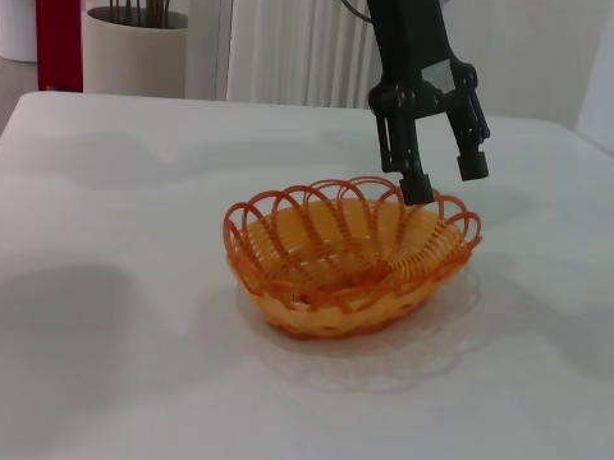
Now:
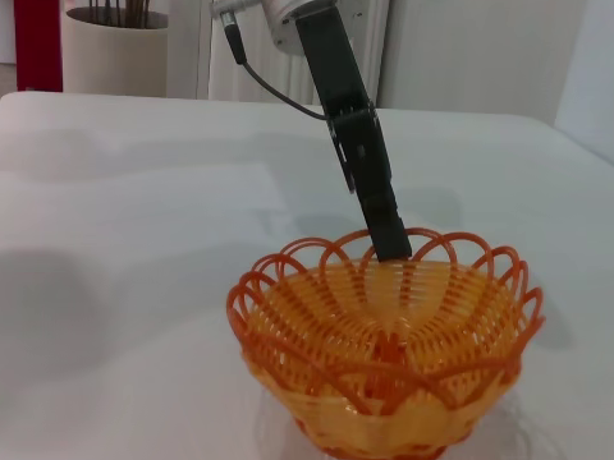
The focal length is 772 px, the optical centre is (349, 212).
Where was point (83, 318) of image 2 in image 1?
[100, 321]
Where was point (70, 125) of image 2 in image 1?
[90, 126]
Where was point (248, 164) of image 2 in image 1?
[267, 166]
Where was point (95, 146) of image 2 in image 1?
[114, 146]
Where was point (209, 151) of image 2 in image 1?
[227, 153]
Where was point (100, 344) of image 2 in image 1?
[116, 348]
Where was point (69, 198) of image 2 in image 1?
[88, 199]
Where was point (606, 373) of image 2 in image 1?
out of view
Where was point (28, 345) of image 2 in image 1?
[45, 348]
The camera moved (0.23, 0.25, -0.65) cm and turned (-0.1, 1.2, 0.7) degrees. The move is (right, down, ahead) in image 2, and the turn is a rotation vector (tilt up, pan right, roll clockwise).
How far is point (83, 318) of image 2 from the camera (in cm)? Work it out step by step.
In image 1: (100, 321)
Lens distortion: small
Corrected for the turn = (100, 321) rotated by (0.1, -1.2, -0.7) degrees = (83, 324)
Shift in y = 324 − 318 = 6 px, too small to triangulate
Depth by eye ≈ 43.0 cm
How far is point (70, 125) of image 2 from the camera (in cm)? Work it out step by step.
In image 1: (90, 126)
Lens distortion: small
Corrected for the turn = (90, 126) rotated by (0.1, -1.2, -0.7) degrees = (71, 127)
Shift in y = 127 − 125 = 2 px, too small to triangulate
Depth by eye ≈ 72.5 cm
